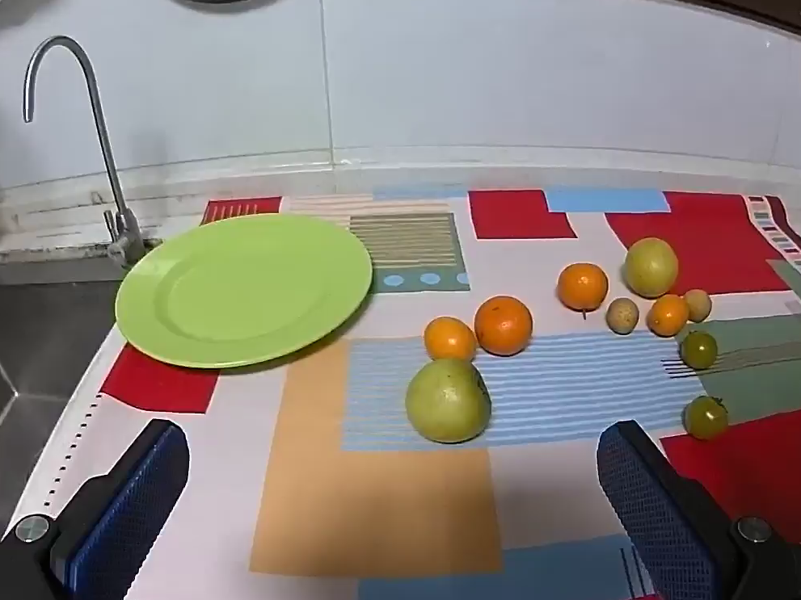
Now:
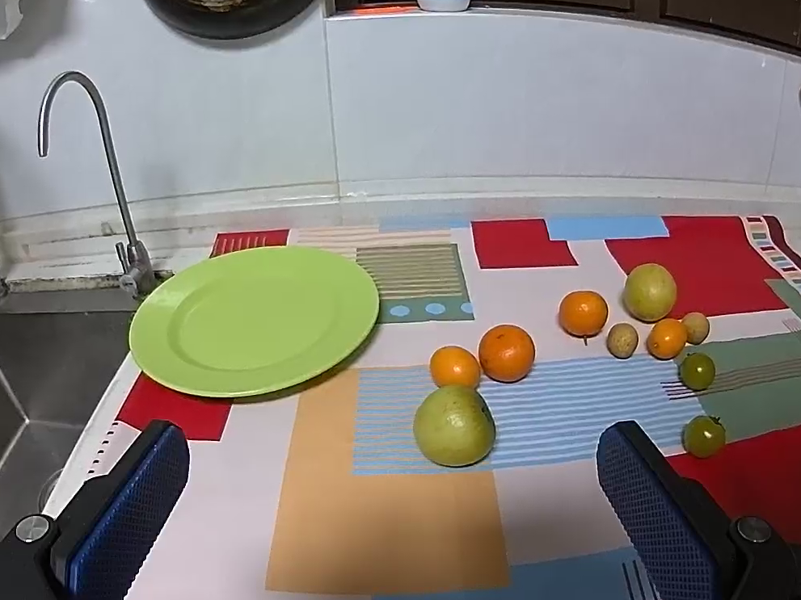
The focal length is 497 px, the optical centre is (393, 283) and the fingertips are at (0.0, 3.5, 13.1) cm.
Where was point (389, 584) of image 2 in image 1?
[377, 566]
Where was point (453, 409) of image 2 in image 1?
[447, 384]
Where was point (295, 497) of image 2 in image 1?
[282, 473]
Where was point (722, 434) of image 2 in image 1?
[724, 416]
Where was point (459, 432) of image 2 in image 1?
[453, 407]
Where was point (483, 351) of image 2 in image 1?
[479, 323]
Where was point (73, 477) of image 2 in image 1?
[57, 453]
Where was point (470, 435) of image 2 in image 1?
[464, 411]
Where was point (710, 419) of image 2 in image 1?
[711, 400]
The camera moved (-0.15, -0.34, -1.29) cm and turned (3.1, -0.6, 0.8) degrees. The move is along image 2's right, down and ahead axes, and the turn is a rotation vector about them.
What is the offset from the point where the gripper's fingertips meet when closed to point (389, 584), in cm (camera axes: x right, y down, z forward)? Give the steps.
Same point in image 1: (377, 566)
Lens distortion: too large to triangulate
Depth ≈ 22.2 cm
Right of the camera ≈ -0.2 cm
Down from the camera ≈ 15.5 cm
Offset = (right, down, depth) - fingertips = (-0.2, 15.5, 22.2) - (0.0, 3.5, 13.1) = (-0.2, 12.0, 9.1) cm
Would closing now pinch that exact spot? no
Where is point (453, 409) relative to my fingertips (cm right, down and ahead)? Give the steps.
Same point in image 1: (447, 384)
Lens distortion: small
With the camera's turn undone = (447, 384) rotated by (-3.1, 0.6, -0.8) degrees = (455, 412)
Shift in y = 412 - 409 = 3 px, too small to triangulate
Depth ≈ 27.4 cm
Right of the camera ≈ 3.4 cm
Down from the camera ≈ 7.2 cm
Offset = (right, down, depth) - fingertips = (3.4, 7.2, 27.4) - (0.0, 3.5, 13.1) = (3.4, 3.7, 14.3) cm
Would closing now pinch that exact spot? no
